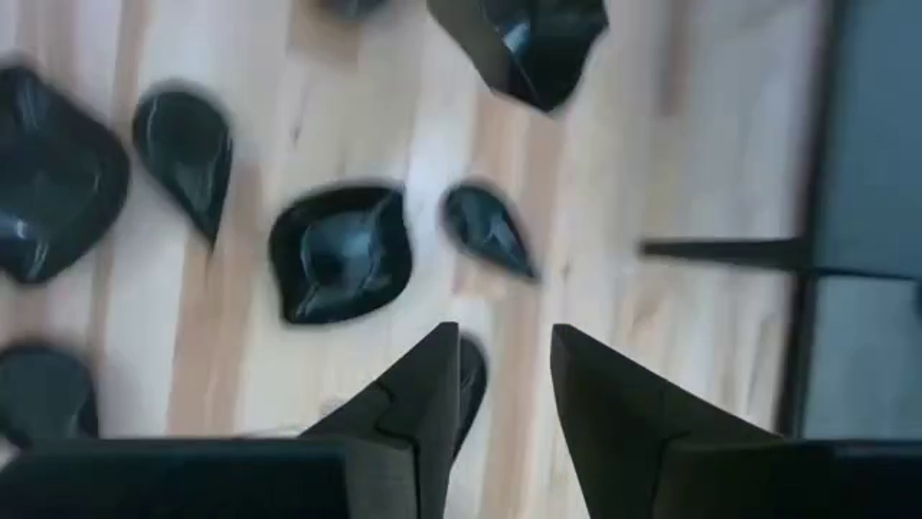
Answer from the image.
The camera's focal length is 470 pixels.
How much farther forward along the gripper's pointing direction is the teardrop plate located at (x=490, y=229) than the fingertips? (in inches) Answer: approximately 9 in
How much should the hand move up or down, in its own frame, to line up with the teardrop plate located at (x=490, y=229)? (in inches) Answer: down 2 in
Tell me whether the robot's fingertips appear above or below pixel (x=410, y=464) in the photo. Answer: above
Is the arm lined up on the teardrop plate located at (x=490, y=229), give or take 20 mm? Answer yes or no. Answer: no
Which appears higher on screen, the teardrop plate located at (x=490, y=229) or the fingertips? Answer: the teardrop plate located at (x=490, y=229)
